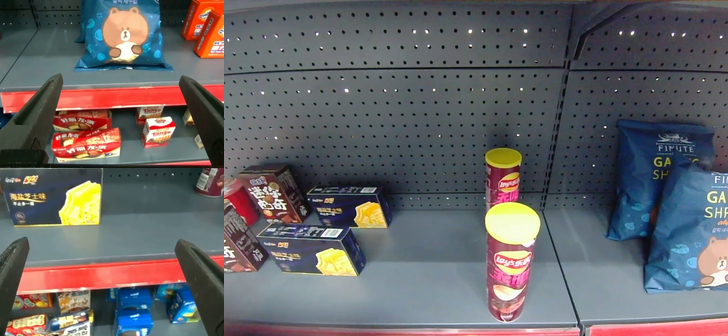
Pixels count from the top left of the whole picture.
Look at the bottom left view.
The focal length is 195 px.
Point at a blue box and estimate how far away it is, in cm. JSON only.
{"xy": [56, 193], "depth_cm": 30.8}
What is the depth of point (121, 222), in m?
0.367
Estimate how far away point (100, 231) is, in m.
0.343
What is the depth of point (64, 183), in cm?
29.8
